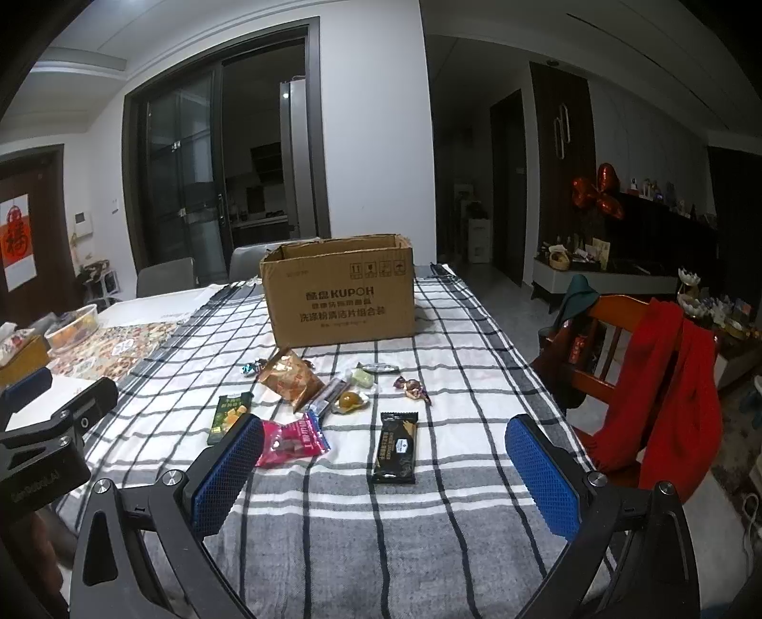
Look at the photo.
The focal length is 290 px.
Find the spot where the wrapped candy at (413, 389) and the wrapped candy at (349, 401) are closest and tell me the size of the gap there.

~3.9 cm

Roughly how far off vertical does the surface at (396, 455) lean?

~89 degrees

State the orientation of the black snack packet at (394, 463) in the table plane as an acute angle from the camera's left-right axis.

~83 degrees

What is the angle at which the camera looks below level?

~23 degrees

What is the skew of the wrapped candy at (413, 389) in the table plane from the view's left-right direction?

~42 degrees

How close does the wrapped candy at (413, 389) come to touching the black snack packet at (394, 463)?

~3.6 cm

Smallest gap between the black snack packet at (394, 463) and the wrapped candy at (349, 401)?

~3.5 cm

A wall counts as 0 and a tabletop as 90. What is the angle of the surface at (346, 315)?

~2 degrees

